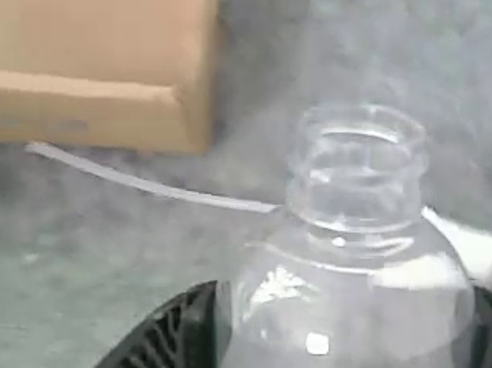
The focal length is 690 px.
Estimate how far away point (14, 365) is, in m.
0.222
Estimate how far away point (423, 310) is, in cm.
12.4
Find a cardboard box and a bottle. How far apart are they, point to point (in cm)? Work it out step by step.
Cardboard box: pixel (59, 25), depth ≈ 24.8 cm
Bottle: pixel (346, 305), depth ≈ 12.4 cm
Gap across the image ≈ 13.0 cm
Depth gap = 24.8 - 12.4 = 12.4 cm
Distance = √(gap across the image² + depth gap²) = √(13.0² + 12.4²) = 18.0 cm
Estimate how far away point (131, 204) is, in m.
0.237
